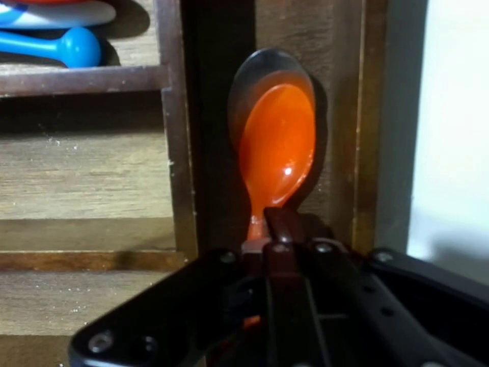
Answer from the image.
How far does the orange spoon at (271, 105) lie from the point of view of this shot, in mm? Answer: 160 mm
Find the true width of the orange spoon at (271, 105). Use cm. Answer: 4 cm
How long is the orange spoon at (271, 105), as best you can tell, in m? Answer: 0.07 m
